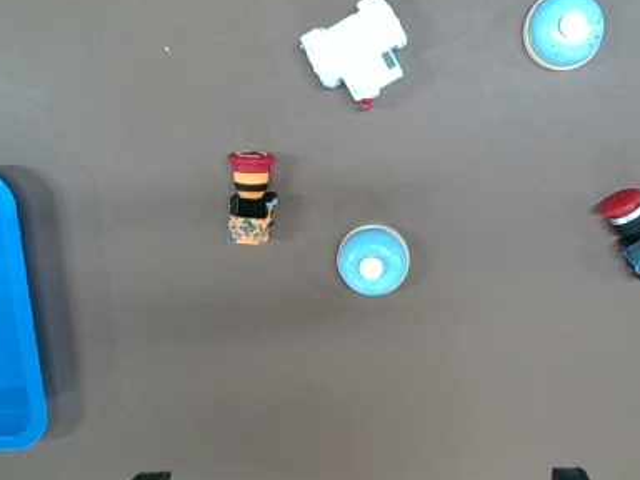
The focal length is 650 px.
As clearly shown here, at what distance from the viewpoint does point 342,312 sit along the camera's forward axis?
0.596 metres

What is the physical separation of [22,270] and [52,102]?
149mm

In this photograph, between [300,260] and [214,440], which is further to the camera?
[214,440]

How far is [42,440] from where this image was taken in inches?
26.36

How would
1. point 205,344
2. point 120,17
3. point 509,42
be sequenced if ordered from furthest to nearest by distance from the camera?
point 205,344, point 120,17, point 509,42

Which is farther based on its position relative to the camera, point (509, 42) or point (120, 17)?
point (120, 17)

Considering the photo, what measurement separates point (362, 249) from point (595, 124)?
227 millimetres

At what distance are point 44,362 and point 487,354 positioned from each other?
1.384 ft

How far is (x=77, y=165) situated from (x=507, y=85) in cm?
38.5

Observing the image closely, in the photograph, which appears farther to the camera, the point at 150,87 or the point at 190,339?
the point at 190,339

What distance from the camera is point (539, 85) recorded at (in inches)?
20.84

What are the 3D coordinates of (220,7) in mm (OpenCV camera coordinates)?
(-81, -196, 558)

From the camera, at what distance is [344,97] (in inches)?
21.94

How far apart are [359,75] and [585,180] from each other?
21.5cm

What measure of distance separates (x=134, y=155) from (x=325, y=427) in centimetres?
30.7

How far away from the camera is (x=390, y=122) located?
555mm

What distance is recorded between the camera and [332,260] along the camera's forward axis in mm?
588

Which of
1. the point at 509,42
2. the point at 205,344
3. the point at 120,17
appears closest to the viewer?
the point at 509,42

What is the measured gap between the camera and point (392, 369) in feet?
1.968

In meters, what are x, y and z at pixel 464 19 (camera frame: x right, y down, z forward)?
(0.121, -0.185, 0.529)

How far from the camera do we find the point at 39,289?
0.636 metres

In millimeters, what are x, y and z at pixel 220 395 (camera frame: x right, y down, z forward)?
(-93, 149, 632)

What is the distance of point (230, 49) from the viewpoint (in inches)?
22.21
